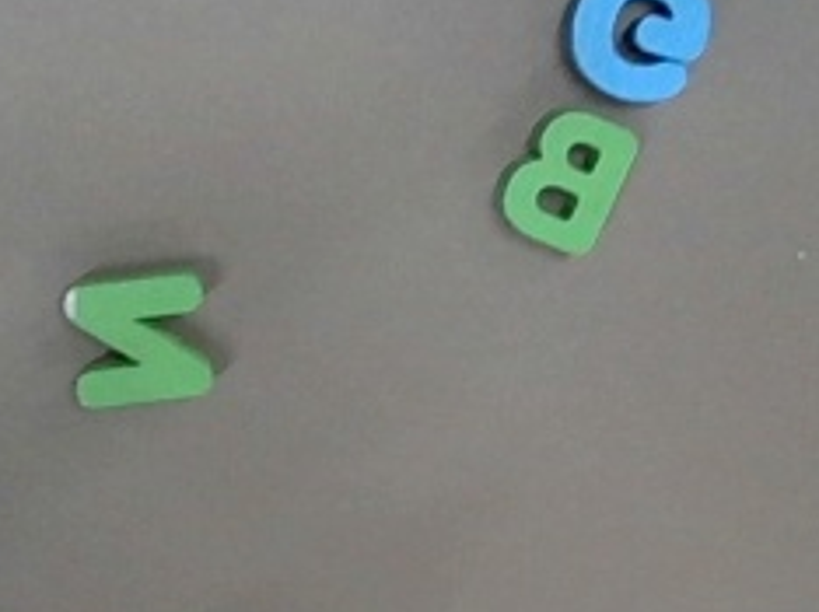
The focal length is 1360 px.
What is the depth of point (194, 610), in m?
0.340
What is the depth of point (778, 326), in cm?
33.5
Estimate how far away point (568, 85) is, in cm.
31.3
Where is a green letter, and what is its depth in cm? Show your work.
Pixel: (554, 197)
Opposite edges: (536, 238), (597, 116)
Span in the image = √((597 − 536)² + (238 − 116)²) = 136 px
Physical span ≈ 3.1 cm
Depth = focal length × physical span / span in the image = 1360 × 3.1 / 136 = 31.0 cm
